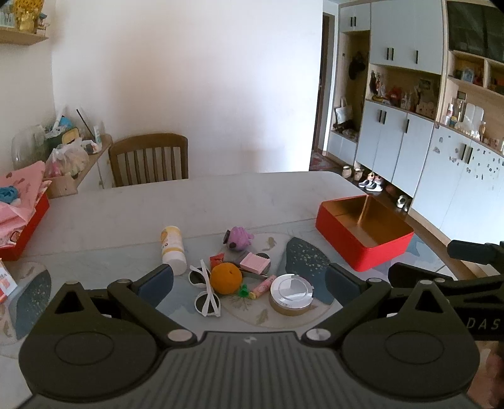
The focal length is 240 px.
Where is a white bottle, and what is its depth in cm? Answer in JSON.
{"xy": [172, 249], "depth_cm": 41.5}
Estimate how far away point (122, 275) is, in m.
0.40
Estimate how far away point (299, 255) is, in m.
0.47
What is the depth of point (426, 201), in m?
1.77
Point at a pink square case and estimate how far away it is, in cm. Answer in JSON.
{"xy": [255, 261], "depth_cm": 42.7}
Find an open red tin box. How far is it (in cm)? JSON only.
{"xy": [365, 231], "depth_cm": 57.7}
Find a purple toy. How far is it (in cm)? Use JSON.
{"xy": [238, 238], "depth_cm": 45.7}
